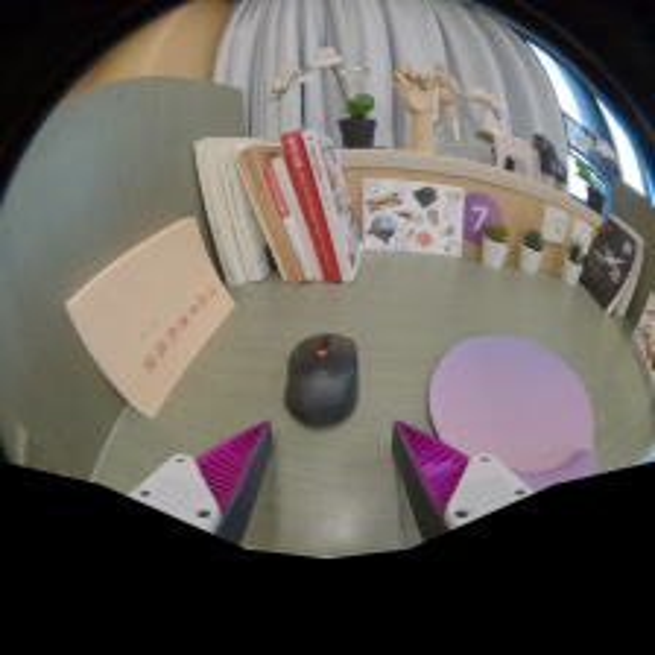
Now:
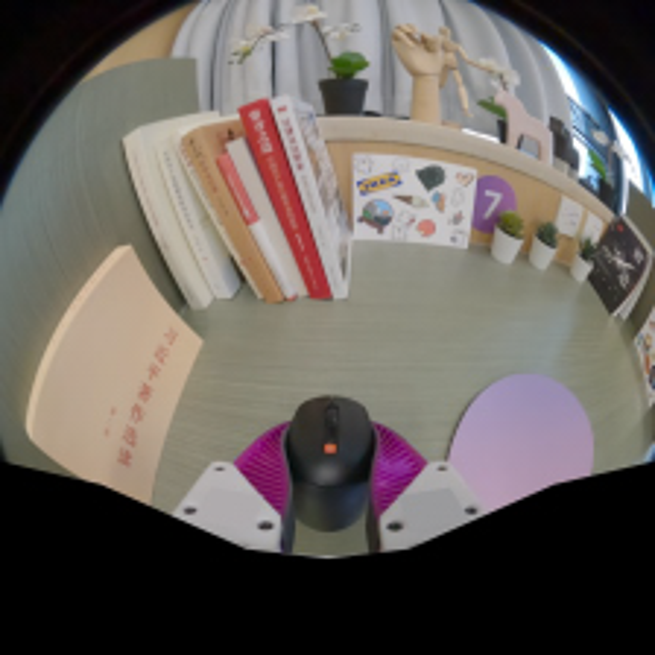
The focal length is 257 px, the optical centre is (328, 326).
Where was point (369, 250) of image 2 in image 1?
[376, 257]
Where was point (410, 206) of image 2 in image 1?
[409, 220]
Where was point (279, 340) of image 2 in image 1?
[297, 305]
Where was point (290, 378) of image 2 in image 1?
[302, 326]
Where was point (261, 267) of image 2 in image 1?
[288, 252]
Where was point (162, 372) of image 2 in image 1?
[200, 313]
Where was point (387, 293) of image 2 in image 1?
[386, 281]
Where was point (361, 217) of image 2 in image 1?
[370, 230]
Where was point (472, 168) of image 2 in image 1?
[460, 187]
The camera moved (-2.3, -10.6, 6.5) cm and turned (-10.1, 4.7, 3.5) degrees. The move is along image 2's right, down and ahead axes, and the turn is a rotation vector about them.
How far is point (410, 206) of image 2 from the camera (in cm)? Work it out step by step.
In image 1: (409, 220)
Lens distortion: too large to triangulate
Depth by eye ≈ 37.4 cm
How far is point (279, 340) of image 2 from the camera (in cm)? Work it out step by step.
In image 1: (297, 305)
Lens distortion: small
Corrected for the turn = (297, 305) rotated by (10.1, -4.7, -3.5) degrees = (271, 260)
Shift in y = 260 - 340 = -80 px
Pixels from centre = 260 - 326 = -66 px
Depth = (focal length · move down - pixels from centre · move ahead) / shift = (257 · (-10.6) - (-66) · 6.5) / (-80) = (-2724.2 - (-429)) / (-80) = -2295.2 / (-80) = 28.7 cm
